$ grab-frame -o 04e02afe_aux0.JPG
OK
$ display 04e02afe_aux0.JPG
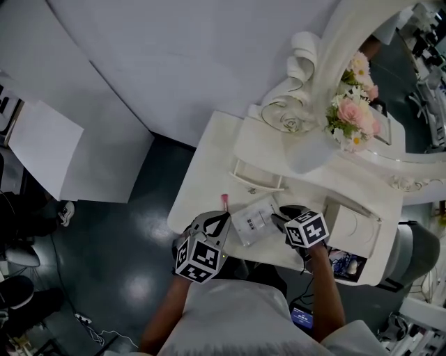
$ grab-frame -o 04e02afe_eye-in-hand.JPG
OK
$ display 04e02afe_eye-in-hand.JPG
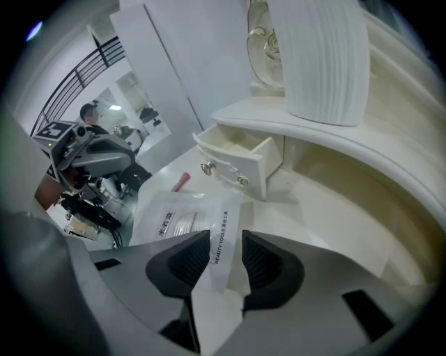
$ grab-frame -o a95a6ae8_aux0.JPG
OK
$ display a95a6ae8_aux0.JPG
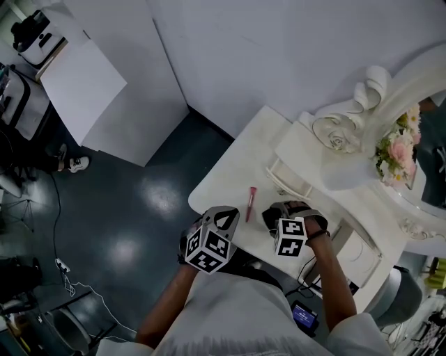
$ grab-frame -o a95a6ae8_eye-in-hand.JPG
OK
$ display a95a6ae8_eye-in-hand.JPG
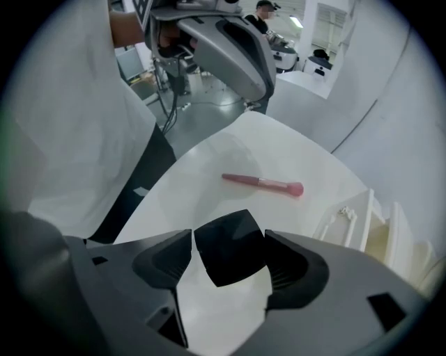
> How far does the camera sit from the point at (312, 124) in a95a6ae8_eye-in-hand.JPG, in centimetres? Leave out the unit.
52.3
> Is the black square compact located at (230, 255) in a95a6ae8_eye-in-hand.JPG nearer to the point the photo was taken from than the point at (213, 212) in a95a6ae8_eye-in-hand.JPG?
yep
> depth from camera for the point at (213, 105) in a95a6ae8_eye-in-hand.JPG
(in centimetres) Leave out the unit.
168.3
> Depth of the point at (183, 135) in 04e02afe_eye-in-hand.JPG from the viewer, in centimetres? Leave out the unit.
78.1
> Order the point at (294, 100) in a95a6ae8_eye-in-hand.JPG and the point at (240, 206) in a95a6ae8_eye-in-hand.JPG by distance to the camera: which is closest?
point at (240, 206) in a95a6ae8_eye-in-hand.JPG
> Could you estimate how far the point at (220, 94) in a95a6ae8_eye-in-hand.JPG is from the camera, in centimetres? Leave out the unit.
193.9
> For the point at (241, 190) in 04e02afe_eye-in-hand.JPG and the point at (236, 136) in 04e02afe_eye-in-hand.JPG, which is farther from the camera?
point at (236, 136) in 04e02afe_eye-in-hand.JPG
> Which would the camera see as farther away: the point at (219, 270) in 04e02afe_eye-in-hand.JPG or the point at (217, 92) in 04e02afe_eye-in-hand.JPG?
point at (217, 92) in 04e02afe_eye-in-hand.JPG
